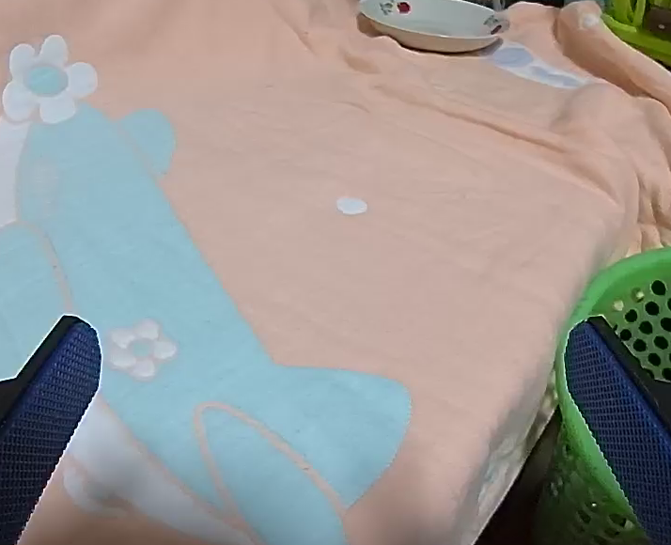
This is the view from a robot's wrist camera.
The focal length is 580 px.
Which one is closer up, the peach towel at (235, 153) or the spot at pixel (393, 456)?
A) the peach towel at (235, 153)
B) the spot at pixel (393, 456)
B
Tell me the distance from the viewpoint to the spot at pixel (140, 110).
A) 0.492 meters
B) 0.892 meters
A
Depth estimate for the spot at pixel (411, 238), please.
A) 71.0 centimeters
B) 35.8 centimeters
B
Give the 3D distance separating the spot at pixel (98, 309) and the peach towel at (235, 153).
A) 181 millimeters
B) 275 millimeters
A
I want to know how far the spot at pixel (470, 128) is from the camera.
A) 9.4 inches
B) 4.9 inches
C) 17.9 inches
C
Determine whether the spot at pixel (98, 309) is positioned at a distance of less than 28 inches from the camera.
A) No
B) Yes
B
